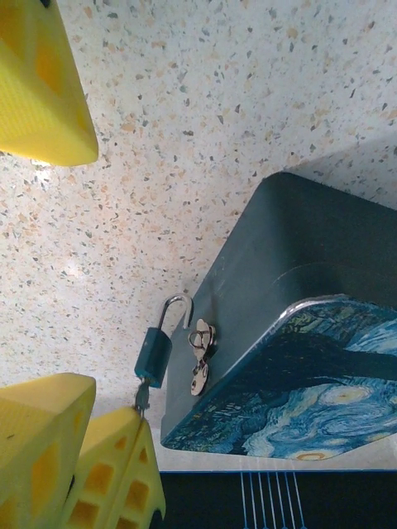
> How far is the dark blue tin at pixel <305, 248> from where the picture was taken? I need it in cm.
10.9 cm.
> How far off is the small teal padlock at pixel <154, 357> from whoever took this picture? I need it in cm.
16.5 cm.
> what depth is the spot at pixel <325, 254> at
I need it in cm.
10.8 cm.
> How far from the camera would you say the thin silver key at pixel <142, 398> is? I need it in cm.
15.7 cm.
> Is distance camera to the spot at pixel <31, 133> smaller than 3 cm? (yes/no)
No.
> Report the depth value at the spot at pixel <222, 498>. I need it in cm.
62.8 cm.
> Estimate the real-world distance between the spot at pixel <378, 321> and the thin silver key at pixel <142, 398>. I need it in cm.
11.2 cm.
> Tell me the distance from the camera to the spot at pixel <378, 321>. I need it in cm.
10.2 cm.
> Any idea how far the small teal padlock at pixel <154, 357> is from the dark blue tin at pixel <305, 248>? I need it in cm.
9.7 cm.
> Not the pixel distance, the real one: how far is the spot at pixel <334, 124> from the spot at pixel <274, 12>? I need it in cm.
4.8 cm.
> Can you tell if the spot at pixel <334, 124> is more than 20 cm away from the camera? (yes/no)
No.
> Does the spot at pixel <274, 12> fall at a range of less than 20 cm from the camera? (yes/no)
Yes.
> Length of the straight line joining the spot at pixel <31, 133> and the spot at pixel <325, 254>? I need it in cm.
9.2 cm.
